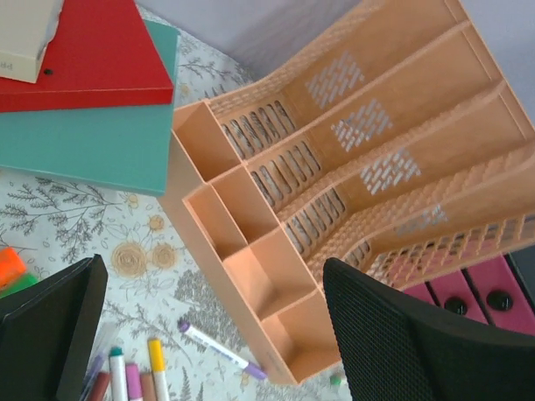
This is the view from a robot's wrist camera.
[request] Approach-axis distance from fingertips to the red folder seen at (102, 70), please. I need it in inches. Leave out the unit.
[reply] 9.6
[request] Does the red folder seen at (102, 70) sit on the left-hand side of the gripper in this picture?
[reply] yep
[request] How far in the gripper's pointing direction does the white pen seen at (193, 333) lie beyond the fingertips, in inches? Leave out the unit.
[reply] 3.1
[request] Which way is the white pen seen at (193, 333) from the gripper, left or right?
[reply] left
